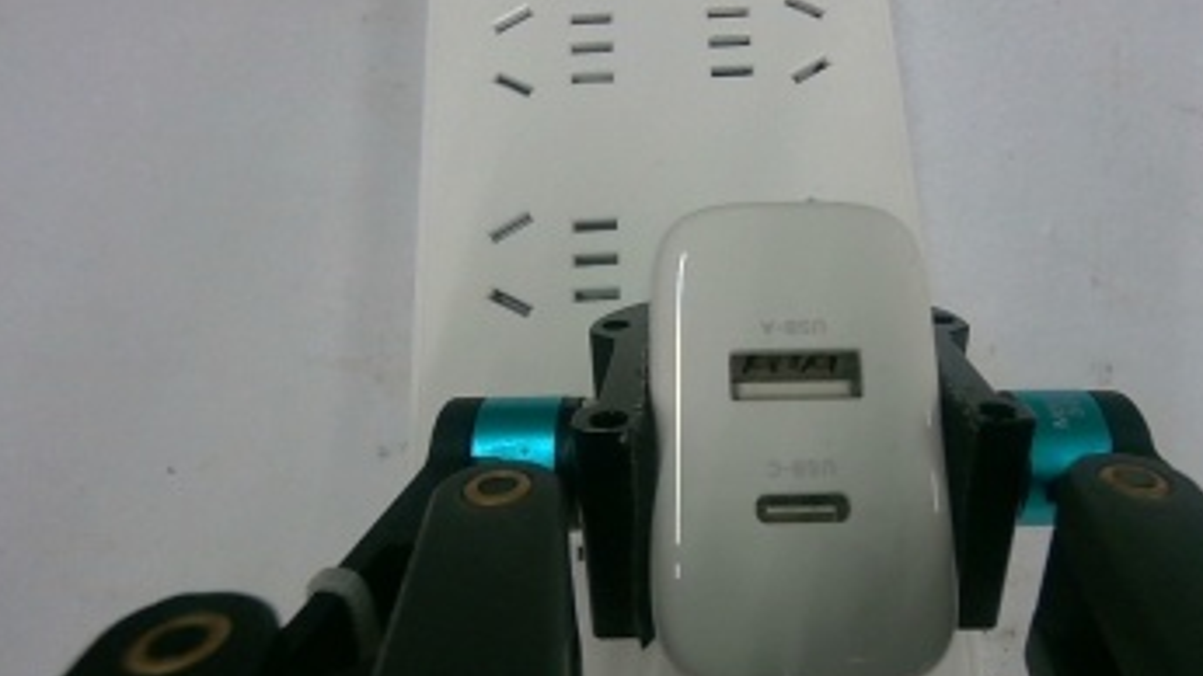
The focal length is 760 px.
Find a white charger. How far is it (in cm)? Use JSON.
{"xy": [800, 541], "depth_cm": 7.8}
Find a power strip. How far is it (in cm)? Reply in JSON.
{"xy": [625, 109], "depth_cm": 13.5}
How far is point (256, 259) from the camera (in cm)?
15.9
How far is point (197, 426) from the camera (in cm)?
15.0
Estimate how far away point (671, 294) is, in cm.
8.8
